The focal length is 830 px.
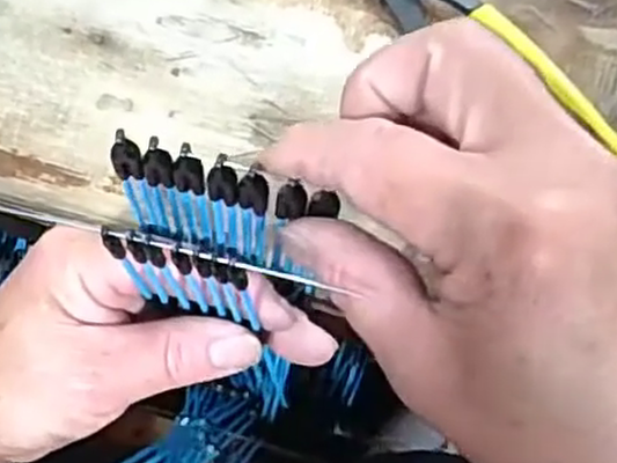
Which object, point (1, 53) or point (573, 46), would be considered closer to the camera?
point (1, 53)

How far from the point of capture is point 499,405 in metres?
0.177

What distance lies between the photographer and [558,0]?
0.421 m

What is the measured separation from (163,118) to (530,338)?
9.17 inches

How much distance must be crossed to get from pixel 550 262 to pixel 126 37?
0.263 m

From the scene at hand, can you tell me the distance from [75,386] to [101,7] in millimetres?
208

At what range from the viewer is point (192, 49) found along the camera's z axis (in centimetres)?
38.0

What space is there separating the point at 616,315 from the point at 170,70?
0.253 metres

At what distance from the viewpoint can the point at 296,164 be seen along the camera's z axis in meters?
0.198

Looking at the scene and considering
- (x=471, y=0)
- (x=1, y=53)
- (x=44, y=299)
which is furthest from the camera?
(x=471, y=0)

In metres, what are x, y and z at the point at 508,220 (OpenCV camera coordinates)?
(0.037, -0.002, 0.168)

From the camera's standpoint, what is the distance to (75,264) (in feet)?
0.800

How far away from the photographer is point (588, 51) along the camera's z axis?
417 millimetres

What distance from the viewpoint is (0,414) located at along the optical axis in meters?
0.241

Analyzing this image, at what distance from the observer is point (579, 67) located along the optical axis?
413 millimetres

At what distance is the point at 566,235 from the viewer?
0.168m

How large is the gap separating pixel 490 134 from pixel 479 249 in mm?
29

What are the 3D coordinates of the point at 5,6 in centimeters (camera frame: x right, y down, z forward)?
(-14.2, -10.6, 37.0)

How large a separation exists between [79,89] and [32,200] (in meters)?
0.057

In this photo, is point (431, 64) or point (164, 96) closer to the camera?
point (431, 64)

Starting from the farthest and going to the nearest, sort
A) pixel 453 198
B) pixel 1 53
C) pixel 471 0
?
pixel 471 0 → pixel 1 53 → pixel 453 198

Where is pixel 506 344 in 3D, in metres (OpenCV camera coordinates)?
(0.038, 0.022, 0.172)

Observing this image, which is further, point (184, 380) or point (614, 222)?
point (184, 380)
